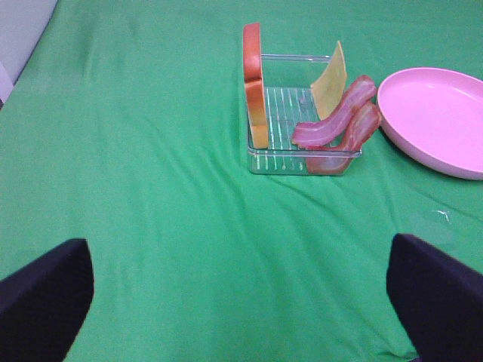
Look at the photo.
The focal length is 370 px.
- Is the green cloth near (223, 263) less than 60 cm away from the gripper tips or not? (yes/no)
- yes
